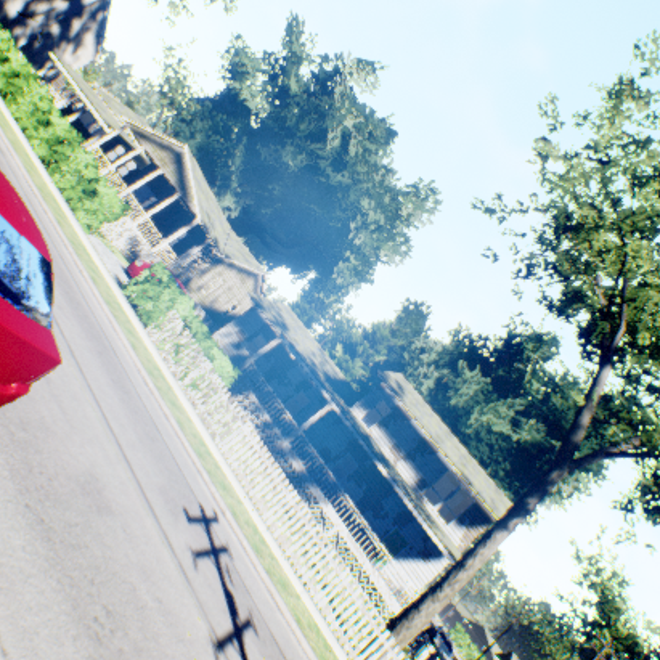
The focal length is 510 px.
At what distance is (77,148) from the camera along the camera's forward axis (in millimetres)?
20823

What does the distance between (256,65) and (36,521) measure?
69.9 meters

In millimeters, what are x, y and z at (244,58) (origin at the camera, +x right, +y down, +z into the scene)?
(-11543, -37002, 65590)

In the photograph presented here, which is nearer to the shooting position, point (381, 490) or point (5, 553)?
point (5, 553)

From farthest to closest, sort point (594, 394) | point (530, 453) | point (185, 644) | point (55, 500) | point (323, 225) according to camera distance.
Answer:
point (323, 225) > point (530, 453) > point (594, 394) > point (185, 644) > point (55, 500)

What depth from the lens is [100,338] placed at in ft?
40.8

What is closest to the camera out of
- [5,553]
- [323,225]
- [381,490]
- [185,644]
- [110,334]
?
[5,553]

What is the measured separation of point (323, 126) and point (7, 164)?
1995 inches

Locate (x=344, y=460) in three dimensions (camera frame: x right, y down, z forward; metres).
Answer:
(0.93, 7.88, 33.58)

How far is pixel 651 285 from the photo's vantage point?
1708cm

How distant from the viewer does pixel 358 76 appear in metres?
64.0

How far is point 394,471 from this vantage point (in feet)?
100

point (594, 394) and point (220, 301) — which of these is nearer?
point (594, 394)

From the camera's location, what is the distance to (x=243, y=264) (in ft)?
122

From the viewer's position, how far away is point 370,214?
198ft

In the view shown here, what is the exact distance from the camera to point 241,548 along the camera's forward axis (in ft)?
40.0

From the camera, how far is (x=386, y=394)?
34.3 meters

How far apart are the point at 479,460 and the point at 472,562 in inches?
1260

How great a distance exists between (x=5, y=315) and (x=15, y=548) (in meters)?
2.19

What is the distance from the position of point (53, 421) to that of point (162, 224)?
32.4 metres

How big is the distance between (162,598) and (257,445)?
30.2 ft

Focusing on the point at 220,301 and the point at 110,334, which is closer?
the point at 110,334

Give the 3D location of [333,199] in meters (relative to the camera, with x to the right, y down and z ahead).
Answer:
(0.47, -17.78, 67.41)
